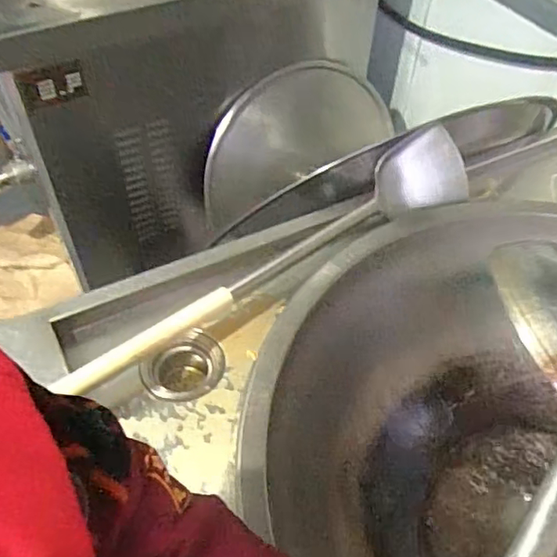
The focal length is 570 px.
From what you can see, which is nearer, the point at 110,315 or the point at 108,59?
the point at 110,315

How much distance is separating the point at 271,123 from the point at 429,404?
0.973 metres

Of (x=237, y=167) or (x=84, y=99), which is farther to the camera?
(x=237, y=167)

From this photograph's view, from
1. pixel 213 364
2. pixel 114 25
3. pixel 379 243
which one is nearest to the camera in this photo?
pixel 213 364

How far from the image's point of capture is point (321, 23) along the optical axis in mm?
1472

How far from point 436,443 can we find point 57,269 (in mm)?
1393

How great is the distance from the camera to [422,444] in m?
0.904

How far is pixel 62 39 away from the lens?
1.137 metres

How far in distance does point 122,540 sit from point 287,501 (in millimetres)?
407

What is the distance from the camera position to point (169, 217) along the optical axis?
5.257ft

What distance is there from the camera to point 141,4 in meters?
1.176

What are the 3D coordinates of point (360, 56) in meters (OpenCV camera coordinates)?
(0.215, -0.575, 1.515)

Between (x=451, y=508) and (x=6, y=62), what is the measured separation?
3.590ft

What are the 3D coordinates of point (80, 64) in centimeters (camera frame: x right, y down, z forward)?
(-38.3, -41.3, 116.0)

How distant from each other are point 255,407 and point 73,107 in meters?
0.823

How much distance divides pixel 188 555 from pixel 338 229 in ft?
1.918

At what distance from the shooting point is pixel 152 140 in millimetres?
1367

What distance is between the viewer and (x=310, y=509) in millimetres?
755

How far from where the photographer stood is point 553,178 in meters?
1.067

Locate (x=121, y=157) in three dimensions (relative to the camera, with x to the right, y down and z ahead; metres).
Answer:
(-0.348, -0.267, 1.315)

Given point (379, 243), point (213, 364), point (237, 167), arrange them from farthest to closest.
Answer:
point (237, 167), point (379, 243), point (213, 364)

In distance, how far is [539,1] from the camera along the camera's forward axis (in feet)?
3.984

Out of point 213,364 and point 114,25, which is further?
point 114,25
